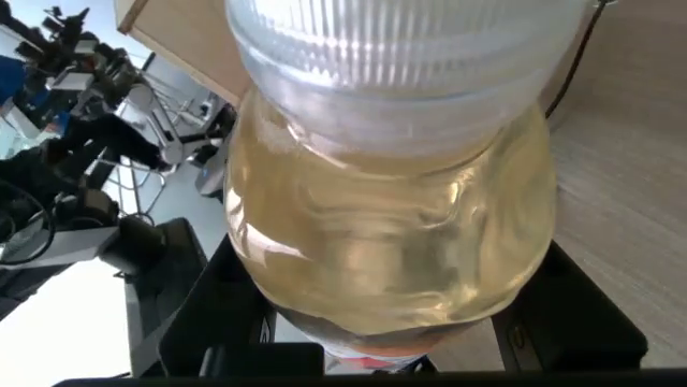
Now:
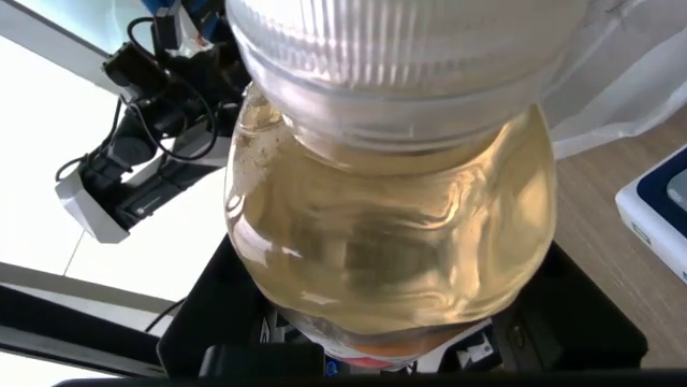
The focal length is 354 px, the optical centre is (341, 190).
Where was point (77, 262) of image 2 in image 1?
out of view
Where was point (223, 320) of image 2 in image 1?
on the gripper
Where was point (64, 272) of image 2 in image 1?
out of view
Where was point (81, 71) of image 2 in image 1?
out of view
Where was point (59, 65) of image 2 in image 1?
out of view
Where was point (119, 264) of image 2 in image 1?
out of view
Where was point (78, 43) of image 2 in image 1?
out of view
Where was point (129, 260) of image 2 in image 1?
out of view
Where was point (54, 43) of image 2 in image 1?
out of view
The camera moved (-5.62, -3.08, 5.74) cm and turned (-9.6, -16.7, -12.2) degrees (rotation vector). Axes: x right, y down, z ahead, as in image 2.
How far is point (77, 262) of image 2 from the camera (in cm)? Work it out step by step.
Same point in image 1: out of view, so can't triangulate
Depth ≈ 144.0 cm
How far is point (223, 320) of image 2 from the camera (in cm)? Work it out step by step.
Same point in image 1: it moves with the camera, so can't triangulate
Depth ≈ 7.3 cm
